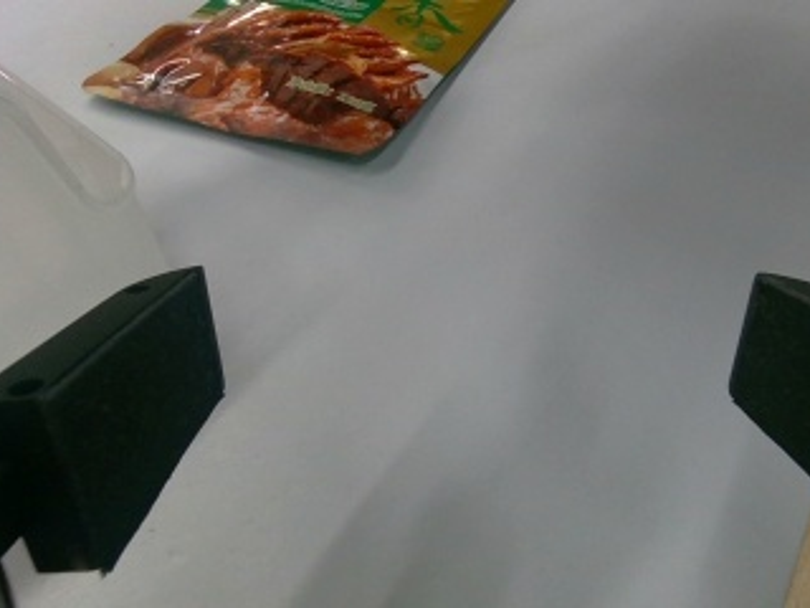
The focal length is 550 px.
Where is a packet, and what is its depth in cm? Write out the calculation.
Pixel: (310, 72)
Edges: (89, 77), (444, 77)
Size in pixels = 444 - 89 = 355 px
Real size: about 17.3 cm
Depth = focal length * real size / size in pixels = 550 * 17.3 / 355 = 26.8 cm
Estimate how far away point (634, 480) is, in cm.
14.5
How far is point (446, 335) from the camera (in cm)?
17.5
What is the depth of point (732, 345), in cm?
17.1
